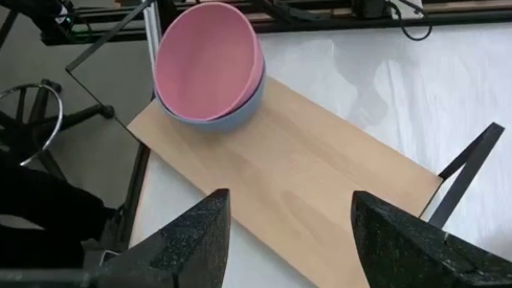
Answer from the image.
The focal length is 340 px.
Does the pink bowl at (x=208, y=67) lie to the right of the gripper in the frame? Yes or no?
No
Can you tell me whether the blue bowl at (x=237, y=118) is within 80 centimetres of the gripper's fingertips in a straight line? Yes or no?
Yes
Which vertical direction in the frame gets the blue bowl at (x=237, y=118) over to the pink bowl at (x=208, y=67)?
Up
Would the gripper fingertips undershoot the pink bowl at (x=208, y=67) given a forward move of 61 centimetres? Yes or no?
No
